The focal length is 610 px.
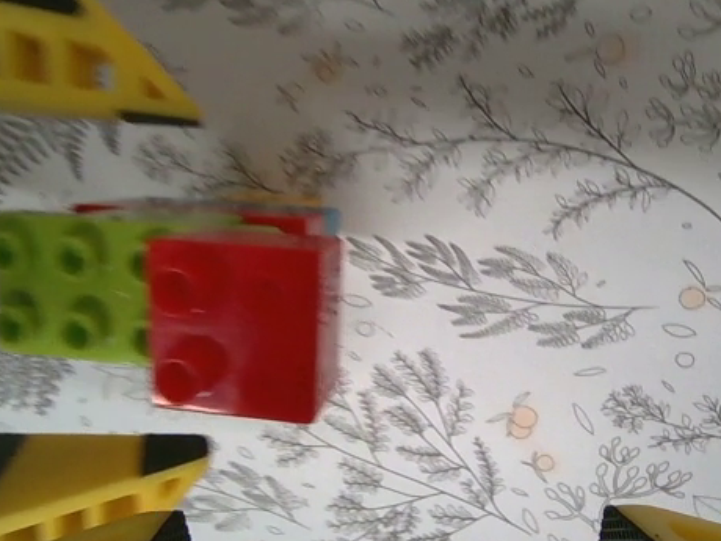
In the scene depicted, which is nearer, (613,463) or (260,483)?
(613,463)

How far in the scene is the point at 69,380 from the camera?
262mm

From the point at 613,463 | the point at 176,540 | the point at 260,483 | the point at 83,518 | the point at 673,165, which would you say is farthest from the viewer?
the point at 260,483

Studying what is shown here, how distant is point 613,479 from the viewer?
0.225 meters

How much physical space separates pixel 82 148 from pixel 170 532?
7.70 inches

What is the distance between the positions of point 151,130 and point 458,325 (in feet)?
0.448

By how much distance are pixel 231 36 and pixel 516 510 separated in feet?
0.683

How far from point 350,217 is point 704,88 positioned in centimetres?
12.7

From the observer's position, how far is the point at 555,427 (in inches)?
8.89

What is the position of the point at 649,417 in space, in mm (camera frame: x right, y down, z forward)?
(107, 55, 218)

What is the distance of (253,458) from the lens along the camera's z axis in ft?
0.828

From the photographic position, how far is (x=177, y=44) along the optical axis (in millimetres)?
229

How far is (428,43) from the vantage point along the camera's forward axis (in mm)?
212

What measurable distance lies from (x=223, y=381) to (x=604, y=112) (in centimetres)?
16.1

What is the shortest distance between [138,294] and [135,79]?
5.6cm

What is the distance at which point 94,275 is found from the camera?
13.3 centimetres

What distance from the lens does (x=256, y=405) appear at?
0.108m

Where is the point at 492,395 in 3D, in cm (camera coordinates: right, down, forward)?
(5.0, 4.8, 22.9)

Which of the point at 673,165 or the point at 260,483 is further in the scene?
the point at 260,483

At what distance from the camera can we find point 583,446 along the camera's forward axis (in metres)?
0.225

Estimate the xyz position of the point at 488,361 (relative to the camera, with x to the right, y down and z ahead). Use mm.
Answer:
(48, 34, 227)

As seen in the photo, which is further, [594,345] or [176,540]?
[594,345]

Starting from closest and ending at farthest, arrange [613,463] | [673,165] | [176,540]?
[176,540] < [673,165] < [613,463]
